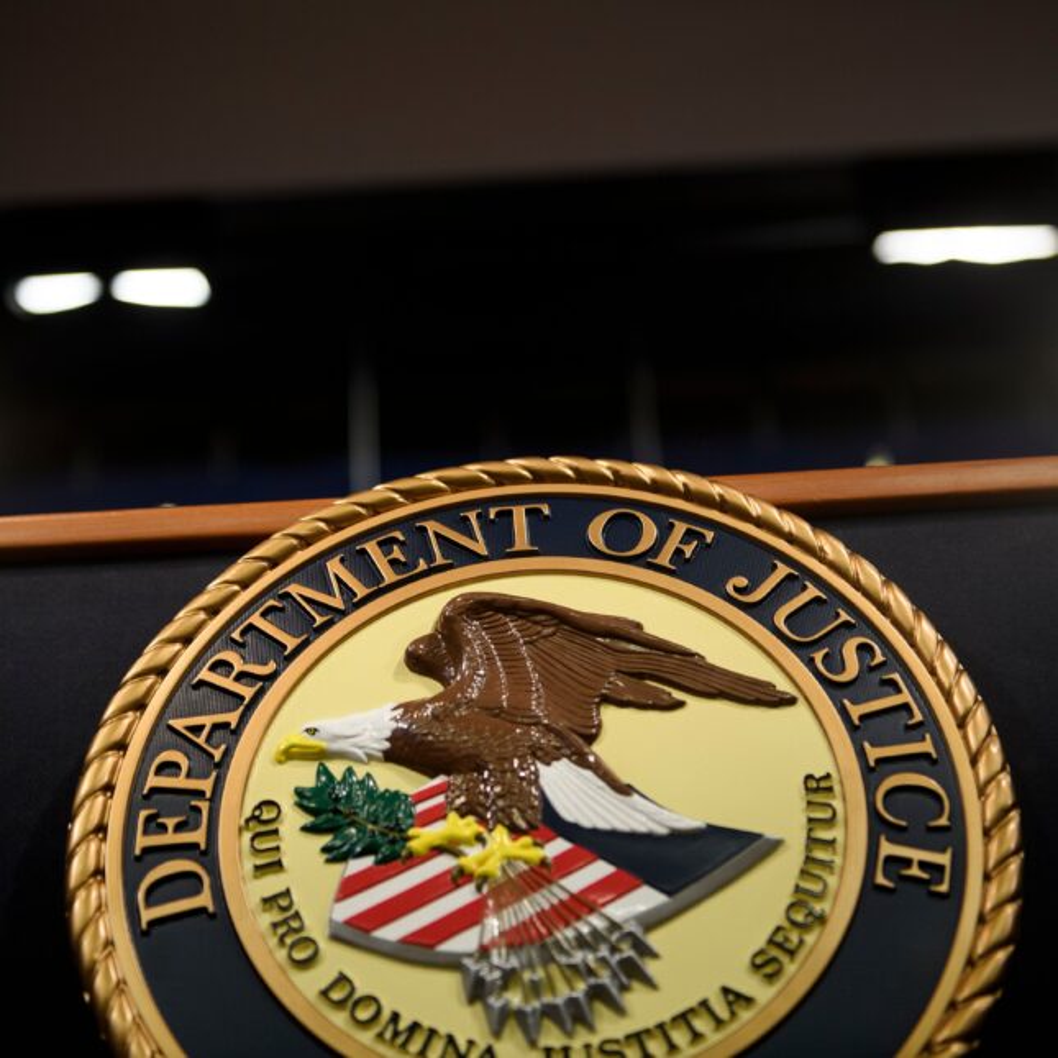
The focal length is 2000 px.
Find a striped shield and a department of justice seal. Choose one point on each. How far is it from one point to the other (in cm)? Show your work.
Striped shield: pixel (576, 863), depth ~ 93.9 cm
Department of justice seal: pixel (547, 786), depth ~ 96.6 cm
Offset in the image plane ~ 3.5 cm
Depth offset = 96.6 - 93.9 = 2.7 cm
Straight-line distance = sqrt(offset in the image plane**2 + depth offset**2) = sqrt(3.5**2 + 2.7**2) = 4.4 cm
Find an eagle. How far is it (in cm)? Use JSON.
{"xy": [532, 711], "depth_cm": 100.0}
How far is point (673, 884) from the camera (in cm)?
92.5
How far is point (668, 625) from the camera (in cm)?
101.3
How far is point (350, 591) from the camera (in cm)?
102.8
